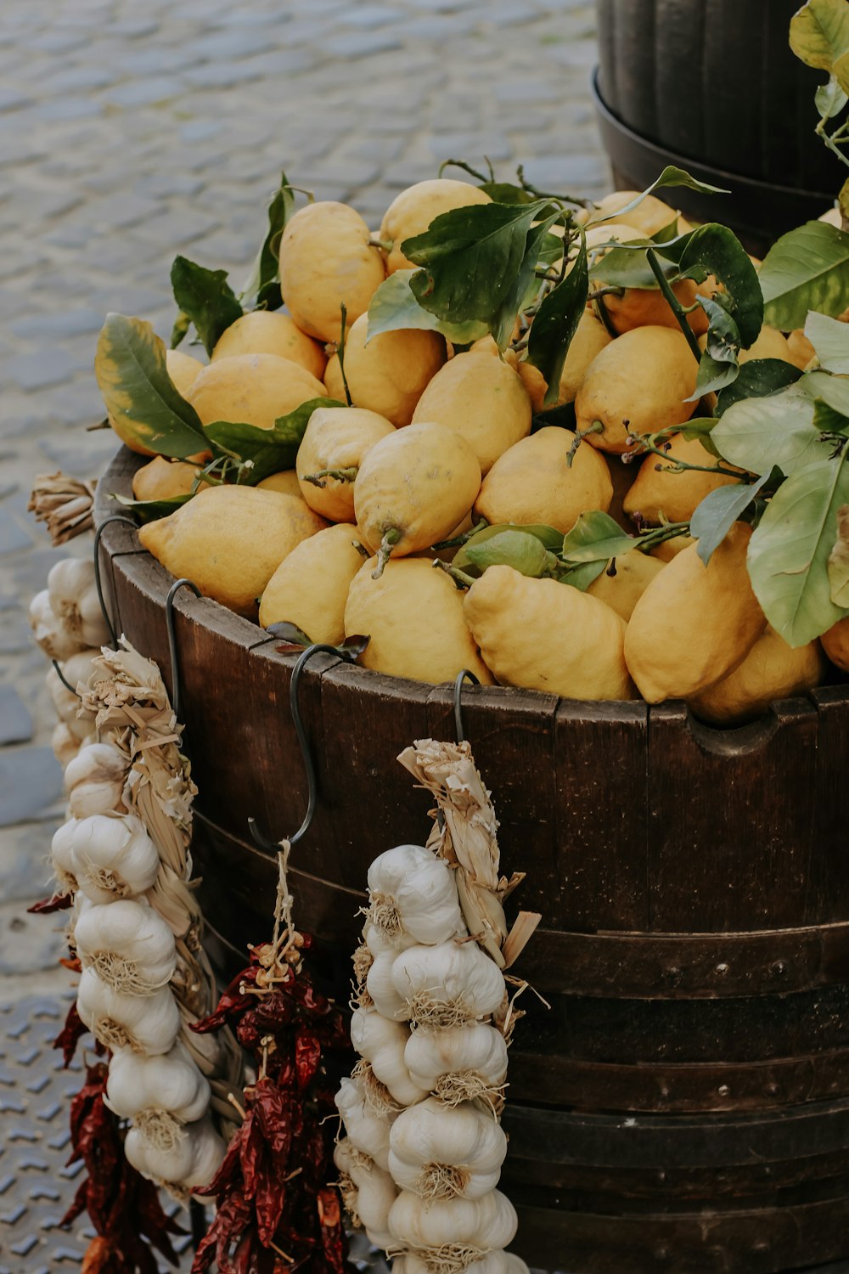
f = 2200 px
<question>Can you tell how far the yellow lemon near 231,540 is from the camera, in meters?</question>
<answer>1.087</answer>
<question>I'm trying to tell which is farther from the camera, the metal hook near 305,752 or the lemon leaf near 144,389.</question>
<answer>lemon leaf</answer>
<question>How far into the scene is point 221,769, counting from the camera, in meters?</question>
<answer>1.075</answer>
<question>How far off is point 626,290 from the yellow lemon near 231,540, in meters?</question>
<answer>0.234</answer>
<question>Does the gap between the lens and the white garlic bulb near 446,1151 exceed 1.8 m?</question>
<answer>no</answer>
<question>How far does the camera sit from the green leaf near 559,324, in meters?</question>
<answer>1.064</answer>
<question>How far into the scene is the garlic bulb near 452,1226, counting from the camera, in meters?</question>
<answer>1.008</answer>
